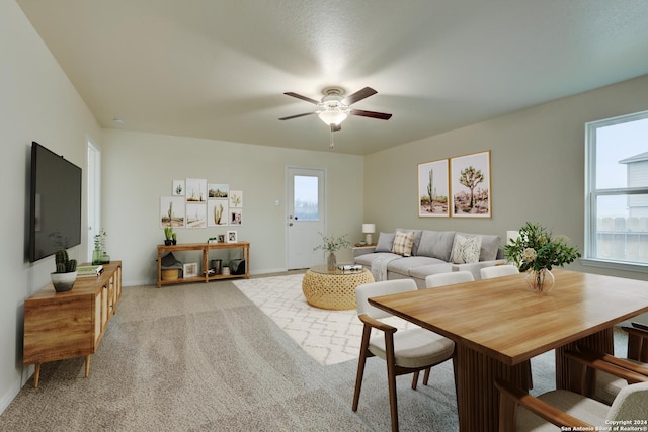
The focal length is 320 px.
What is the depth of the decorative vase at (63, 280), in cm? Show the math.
Edge pixels: (50, 276), (77, 276)
Real span ≈ 19.7 cm
Span in the image = 77 − 50 = 27 px
Distance from the camera = focal length × real span ÷ span in the image = 320 × 19.7 ÷ 27 = 233.5 cm
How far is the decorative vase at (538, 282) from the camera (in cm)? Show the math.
Edge pixels: (525, 279), (555, 279)
Real span ≈ 17.9 cm
Span in the image = 555 − 525 = 30 px
Distance from the camera = focal length × real span ÷ span in the image = 320 × 17.9 ÷ 30 = 190.9 cm
